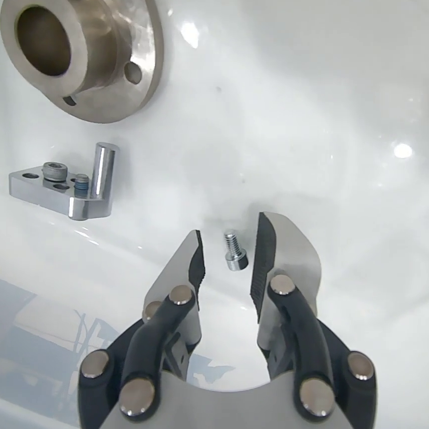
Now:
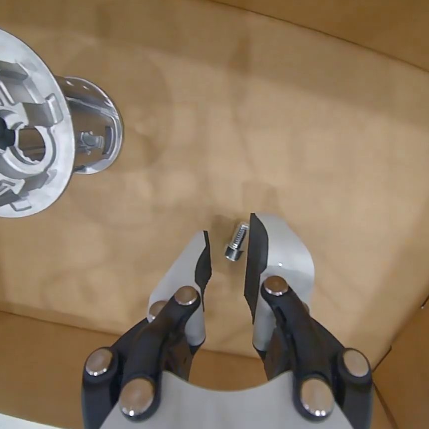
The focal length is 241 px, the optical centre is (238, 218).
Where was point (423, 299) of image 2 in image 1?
out of view
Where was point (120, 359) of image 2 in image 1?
on the gripper
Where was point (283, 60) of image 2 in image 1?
out of view
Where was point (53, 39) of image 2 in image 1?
out of view
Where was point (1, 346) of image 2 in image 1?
out of view
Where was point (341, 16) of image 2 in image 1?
out of view
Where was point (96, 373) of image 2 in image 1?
on the gripper
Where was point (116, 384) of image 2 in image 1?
on the gripper
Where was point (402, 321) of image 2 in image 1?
out of view
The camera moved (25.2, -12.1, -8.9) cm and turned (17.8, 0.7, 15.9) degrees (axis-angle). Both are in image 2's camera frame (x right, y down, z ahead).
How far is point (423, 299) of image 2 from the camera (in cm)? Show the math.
In image 1: out of view, so can't triangulate
Estimated depth ≈ 16.6 cm
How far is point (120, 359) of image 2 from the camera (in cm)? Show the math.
In image 1: it moves with the camera, so can't triangulate
Estimated depth ≈ 7.0 cm
